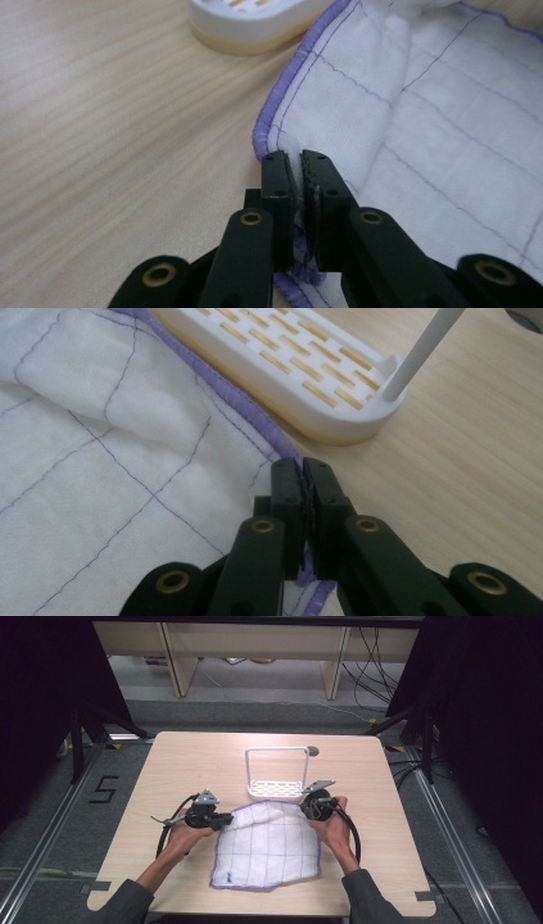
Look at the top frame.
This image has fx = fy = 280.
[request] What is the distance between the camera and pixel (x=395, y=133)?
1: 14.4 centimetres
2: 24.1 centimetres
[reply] 1
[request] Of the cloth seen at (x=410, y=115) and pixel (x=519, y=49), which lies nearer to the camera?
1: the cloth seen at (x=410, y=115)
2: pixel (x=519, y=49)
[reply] 1
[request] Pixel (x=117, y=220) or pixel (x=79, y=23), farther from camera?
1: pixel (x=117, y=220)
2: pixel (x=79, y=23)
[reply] 2
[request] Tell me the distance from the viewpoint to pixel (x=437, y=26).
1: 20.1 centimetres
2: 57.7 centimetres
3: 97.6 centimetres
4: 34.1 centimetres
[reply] 1
